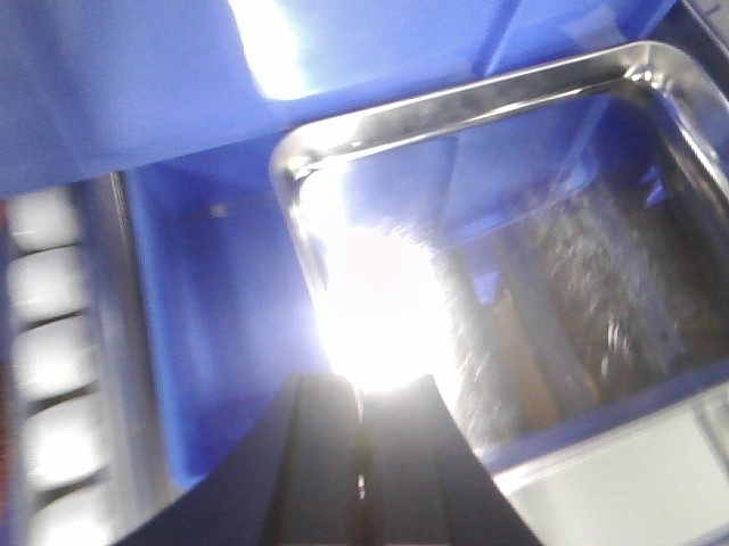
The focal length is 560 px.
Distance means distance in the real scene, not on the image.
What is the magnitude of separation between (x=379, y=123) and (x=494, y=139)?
0.077 meters

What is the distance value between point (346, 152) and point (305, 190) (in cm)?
3.2

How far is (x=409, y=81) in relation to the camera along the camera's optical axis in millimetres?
306

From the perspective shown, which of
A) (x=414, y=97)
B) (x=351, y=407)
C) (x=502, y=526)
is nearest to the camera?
(x=502, y=526)

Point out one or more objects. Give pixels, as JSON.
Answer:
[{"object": "tray", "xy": [570, 274]}]

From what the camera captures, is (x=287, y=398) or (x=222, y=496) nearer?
(x=222, y=496)

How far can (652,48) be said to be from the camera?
33.5cm

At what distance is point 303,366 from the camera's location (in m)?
0.432

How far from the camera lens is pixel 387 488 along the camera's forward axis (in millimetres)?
81

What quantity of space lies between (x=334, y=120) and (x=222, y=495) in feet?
0.834

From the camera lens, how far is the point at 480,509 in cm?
7.6

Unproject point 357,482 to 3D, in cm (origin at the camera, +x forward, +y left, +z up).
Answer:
(8.5, -0.1, -3.5)

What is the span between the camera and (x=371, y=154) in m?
0.328

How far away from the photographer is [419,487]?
80 mm

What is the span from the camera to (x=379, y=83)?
29.8cm

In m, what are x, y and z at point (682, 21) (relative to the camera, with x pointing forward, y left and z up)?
(0.322, -0.189, 0.130)

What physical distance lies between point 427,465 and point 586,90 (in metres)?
0.315

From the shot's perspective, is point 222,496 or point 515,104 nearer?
point 222,496
